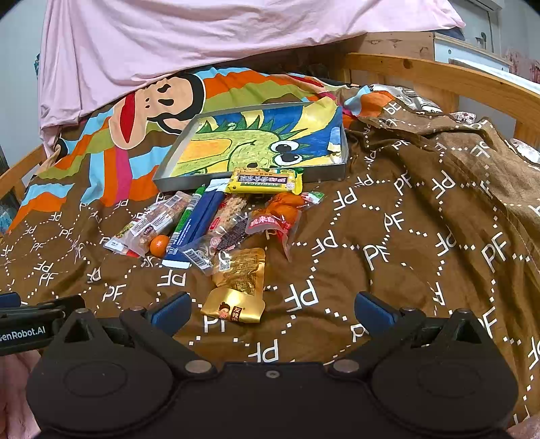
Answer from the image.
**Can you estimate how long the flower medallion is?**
I don't see the flower medallion anywhere in the frame.

**Where in the image do you see a blue packet, and how far from the camera (in cm)?**
<192, 230>, 33.4 cm

**What distance separates the gold pouch from the camera?**
I'd estimate 25.6 cm.

**How far does the yellow bar extend at its longest?**
Maybe 10.7 cm.

